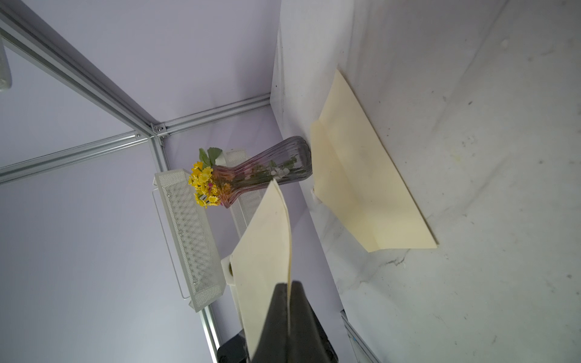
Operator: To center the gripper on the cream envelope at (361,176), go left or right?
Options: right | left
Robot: right
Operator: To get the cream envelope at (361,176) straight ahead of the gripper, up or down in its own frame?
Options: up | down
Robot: down
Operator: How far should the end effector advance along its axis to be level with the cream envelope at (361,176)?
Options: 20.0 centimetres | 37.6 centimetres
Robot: 20.0 centimetres
